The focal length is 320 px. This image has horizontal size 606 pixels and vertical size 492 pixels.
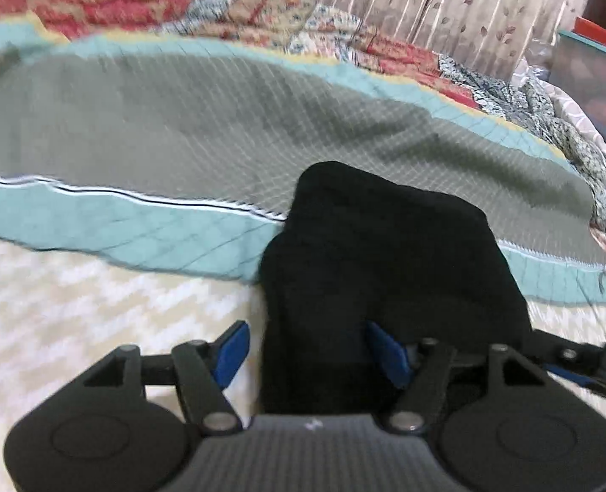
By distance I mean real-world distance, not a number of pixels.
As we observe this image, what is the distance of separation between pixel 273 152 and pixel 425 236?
224 mm

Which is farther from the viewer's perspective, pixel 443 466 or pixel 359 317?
pixel 359 317

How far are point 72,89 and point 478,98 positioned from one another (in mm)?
745

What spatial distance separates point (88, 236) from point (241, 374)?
0.169 metres

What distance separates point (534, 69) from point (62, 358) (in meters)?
1.501

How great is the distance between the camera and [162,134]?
0.328 metres

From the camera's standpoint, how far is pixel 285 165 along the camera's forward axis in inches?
13.42

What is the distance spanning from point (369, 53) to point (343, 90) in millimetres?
432

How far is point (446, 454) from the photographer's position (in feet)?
0.150

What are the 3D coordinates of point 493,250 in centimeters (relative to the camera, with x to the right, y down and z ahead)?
(14.3, 0.2, 20.7)

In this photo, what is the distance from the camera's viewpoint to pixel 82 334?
0.159m

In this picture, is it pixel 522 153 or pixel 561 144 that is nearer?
pixel 522 153

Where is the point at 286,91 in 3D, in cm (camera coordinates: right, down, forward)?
(-2.2, -19.2, 35.8)

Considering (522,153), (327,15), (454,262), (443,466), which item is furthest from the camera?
(327,15)

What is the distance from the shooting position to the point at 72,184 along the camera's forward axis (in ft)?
0.830

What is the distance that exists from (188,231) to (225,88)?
0.684 feet

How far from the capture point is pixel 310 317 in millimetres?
136

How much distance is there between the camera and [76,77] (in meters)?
0.313

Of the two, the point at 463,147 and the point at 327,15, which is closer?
the point at 463,147

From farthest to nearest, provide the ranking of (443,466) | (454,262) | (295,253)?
1. (454,262)
2. (295,253)
3. (443,466)

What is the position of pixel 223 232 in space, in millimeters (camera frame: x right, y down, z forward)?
(-66, -11, 257)

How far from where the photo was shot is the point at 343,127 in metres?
0.376

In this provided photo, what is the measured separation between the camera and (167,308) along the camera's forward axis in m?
0.193
